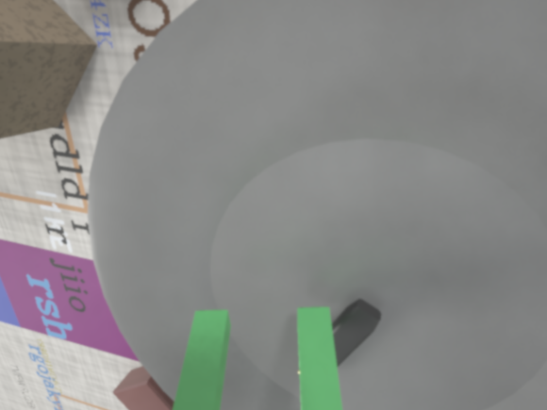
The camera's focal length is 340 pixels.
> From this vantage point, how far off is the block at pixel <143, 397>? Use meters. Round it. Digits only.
0.18
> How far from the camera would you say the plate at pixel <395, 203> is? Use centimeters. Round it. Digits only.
11
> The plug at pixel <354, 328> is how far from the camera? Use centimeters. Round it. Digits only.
12
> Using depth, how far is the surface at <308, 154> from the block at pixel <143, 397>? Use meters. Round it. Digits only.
0.15
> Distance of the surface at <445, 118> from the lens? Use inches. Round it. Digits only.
4
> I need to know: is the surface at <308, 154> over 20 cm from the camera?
No
